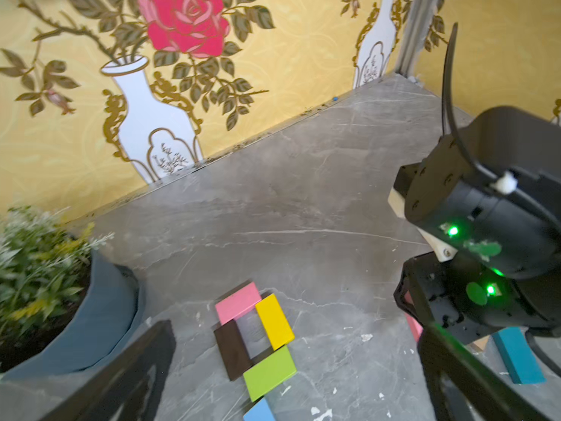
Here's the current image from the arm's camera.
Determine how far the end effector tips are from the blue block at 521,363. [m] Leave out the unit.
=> 0.373
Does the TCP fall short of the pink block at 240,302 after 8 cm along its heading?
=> Yes.
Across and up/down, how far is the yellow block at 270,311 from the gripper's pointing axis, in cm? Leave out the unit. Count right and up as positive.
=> [-2.8, -20.3]
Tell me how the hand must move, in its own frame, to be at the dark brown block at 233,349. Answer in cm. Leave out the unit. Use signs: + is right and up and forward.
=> [-7.4, -22.4, 13.9]
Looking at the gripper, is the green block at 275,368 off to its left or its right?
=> left
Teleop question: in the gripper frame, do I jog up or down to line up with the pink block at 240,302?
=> down
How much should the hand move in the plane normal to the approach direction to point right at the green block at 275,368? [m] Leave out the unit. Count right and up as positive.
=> [-0.019, -0.230]
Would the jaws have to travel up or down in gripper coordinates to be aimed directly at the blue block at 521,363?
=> down
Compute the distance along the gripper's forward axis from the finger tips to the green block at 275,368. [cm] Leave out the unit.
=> 12.1
